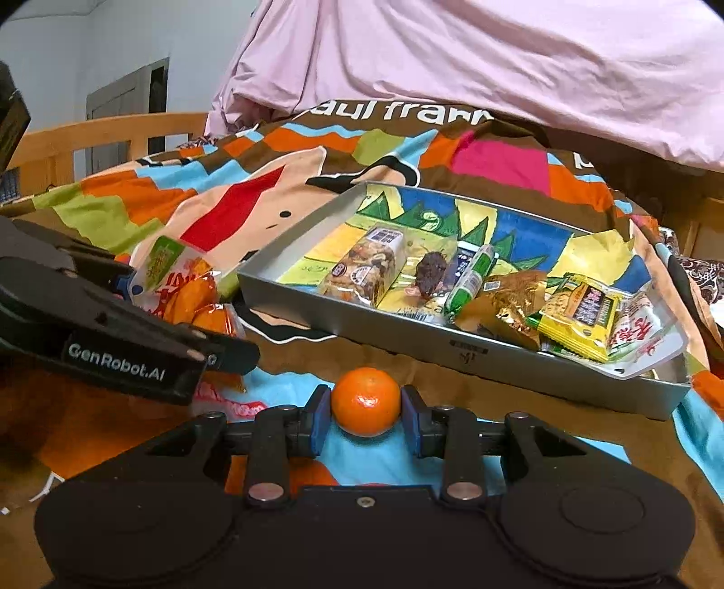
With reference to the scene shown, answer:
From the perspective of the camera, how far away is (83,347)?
0.072 metres

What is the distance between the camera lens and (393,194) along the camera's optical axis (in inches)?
16.01

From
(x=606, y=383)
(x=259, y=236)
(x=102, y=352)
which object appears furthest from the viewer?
(x=259, y=236)

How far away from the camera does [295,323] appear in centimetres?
24.5

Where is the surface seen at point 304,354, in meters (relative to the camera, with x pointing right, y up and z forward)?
(-0.040, -0.027, 0.215)

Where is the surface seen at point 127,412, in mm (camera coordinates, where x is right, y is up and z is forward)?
(-125, -53, 140)

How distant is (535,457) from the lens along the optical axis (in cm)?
6.4

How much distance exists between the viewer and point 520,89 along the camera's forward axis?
0.442 m

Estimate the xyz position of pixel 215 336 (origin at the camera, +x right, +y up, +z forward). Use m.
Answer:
(-0.063, -0.010, 0.132)

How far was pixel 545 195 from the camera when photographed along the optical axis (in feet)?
1.257

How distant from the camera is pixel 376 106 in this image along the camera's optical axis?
53.0 cm

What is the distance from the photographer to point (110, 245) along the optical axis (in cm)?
26.9

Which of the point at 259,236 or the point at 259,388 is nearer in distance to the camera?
the point at 259,388

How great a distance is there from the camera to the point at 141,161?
1.423ft

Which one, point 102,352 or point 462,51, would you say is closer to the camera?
point 102,352

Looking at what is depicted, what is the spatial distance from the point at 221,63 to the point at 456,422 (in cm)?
137.9

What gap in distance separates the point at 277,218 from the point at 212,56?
113.0cm

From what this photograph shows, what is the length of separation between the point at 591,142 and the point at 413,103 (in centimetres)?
34.1

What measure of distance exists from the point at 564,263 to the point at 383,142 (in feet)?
1.007

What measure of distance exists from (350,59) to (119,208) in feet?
1.962

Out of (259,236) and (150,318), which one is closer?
(150,318)

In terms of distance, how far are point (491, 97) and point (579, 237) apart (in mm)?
320

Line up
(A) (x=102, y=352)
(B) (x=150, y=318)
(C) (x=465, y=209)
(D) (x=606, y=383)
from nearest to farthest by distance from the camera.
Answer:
(A) (x=102, y=352) → (B) (x=150, y=318) → (D) (x=606, y=383) → (C) (x=465, y=209)
